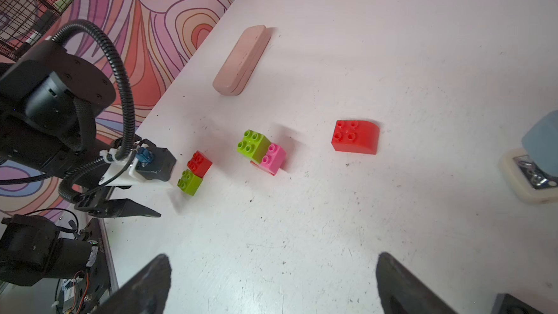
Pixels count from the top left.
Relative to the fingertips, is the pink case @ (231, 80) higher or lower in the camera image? higher
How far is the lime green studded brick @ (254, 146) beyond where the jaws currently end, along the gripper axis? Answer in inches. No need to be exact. approximately 7 in
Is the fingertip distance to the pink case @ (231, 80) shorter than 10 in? no
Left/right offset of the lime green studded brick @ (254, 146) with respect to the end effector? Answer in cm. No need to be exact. 3 cm to the left
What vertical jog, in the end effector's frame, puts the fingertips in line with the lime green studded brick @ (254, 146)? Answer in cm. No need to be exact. 3 cm down
